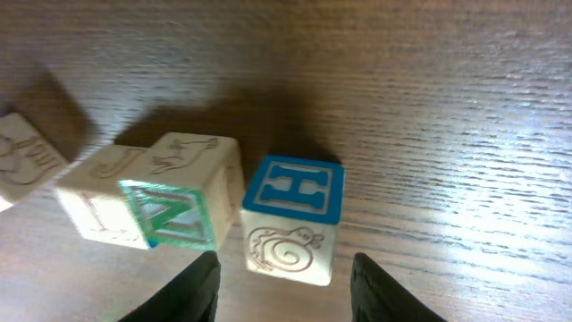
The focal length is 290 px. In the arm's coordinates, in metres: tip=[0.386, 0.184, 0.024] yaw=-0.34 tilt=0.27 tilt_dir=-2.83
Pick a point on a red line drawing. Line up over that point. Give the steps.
Red line drawing: pixel (290, 259)
Where the gripper would land: (282, 266)
Gap right in the image ≈ 0.003 m
Gap up in the image ≈ 0.004 m
Image right, in the arm's axes = (cos(yaw), sin(yaw)) = (cos(-0.34), sin(-0.34)) = (0.943, -0.333)
Image up, in the arm's axes = (-sin(yaw), cos(yaw)) = (0.333, 0.943)
Move = gap right × image right + gap up × image up = 0.003 × (0.943, -0.333) + 0.004 × (0.333, 0.943) = (0.004, 0.003) m
New position = tip + move = (0.386, 0.184) + (0.004, 0.003) = (0.390, 0.187) m
Length of the move = √(0.004² + 0.003²) = 0.005 m
Lined up to begin with (within 0.02 m)? 0.005 < 0.02, so yes
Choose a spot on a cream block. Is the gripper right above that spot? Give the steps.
Cream block: pixel (181, 184)
Where the gripper would land: (282, 266)
Gap right in the image ≈ -0.032 m
Gap up in the image ≈ 0.027 m
Image right, in the arm's axes = (cos(yaw), sin(yaw)) = (cos(-0.34), sin(-0.34)) = (0.943, -0.333)
Image up, in the arm's axes = (-sin(yaw), cos(yaw)) = (0.333, 0.943)
Move = gap right × image right + gap up × image up = -0.032 × (0.943, -0.333) + 0.027 × (0.333, 0.943) = (-0.021, 0.036) m
New position = tip + move = (0.386, 0.184) + (-0.021, 0.036) = (0.365, 0.220) m
Length of the move = √((-0.021)² + 0.036²) = 0.042 m
Lined up (within 0.02 m)? 0.042 ≥ 0.02, so no
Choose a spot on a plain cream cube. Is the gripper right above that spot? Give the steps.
Plain cream cube: pixel (88, 191)
Where the gripper would land: (282, 266)
Gap right in the image ≈ -0.068 m
Gap up in the image ≈ 0.018 m
Image right, in the arm's axes = (cos(yaw), sin(yaw)) = (cos(-0.34), sin(-0.34)) = (0.943, -0.333)
Image up, in the arm's axes = (-sin(yaw), cos(yaw)) = (0.333, 0.943)
Move = gap right × image right + gap up × image up = -0.068 × (0.943, -0.333) + 0.018 × (0.333, 0.943) = (-0.058, 0.040) m
New position = tip + move = (0.386, 0.184) + (-0.058, 0.040) = (0.328, 0.224) m
Length of the move = √((-0.058)² + 0.040²) = 0.070 m
Lined up (within 0.02 m)? 0.070 ≥ 0.02, so no
